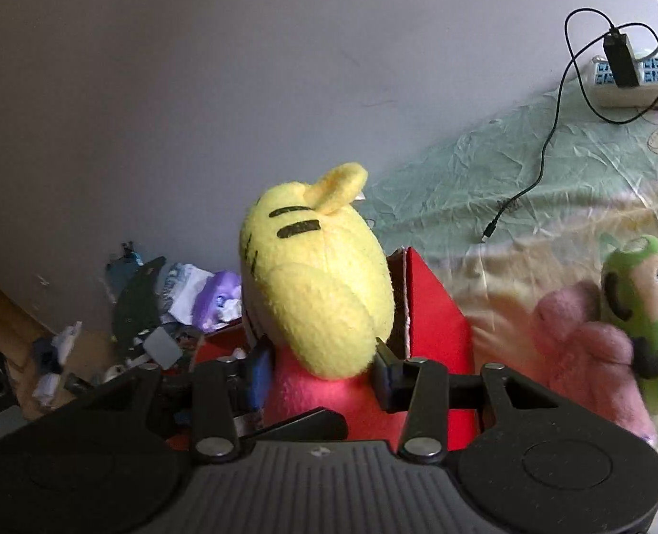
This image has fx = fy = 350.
Question: depth check: the surface at (158, 244) vs the surface at (202, 20), which is farther
Answer: surface at (158, 244)

Question: depth from camera for the surface at (198, 66)
(Unit: millimeters) Digits only.
Answer: 553

Question: What's the z-distance of the surface at (72, 234) from the camera, in millimeters? Digits only.
Answer: 1026

Question: What margin of depth does the surface at (237, 81) have over the surface at (478, 59), in millimeters? Digits only.
Answer: 107

Question: At what distance from the camera does the surface at (314, 39) appear, in millimeters? Digits only.
Answer: 494

Question: Quick check: how far is the surface at (72, 234) from the surface at (237, 81), in millimeters? Digits only.
Answer: 903

Question: What's the distance between the surface at (478, 59) and the surface at (202, 20), in millimeters? Digits only.
Answer: 471

